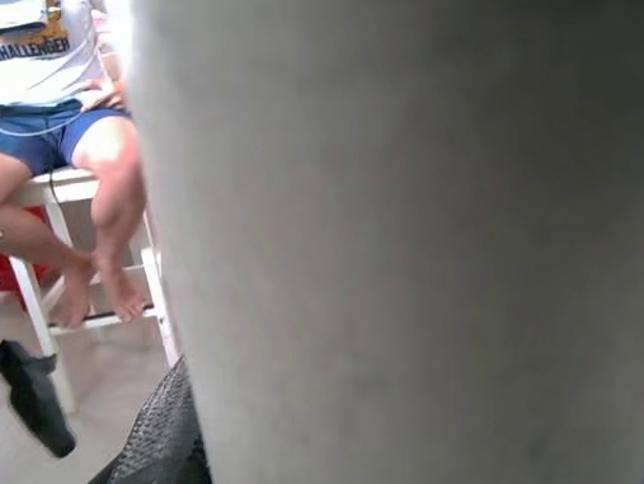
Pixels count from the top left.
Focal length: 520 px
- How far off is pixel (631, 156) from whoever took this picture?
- Pixel (631, 156) appears at a camera distance of 4.2 cm.
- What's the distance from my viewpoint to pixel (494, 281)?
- Measured from the camera, pixel (494, 281) is 4.6 cm away.
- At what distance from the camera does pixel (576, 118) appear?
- From where the picture was taken, pixel (576, 118) is about 4.1 cm away.
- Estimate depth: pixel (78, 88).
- From the lens, pixel (78, 88) is about 119.7 cm away.
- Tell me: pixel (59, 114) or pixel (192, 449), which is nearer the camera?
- Pixel (59, 114) and pixel (192, 449) differ in depth, and the closer of them is pixel (192, 449).
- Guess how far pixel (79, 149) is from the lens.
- The camera sees pixel (79, 149) at a depth of 112.6 cm.
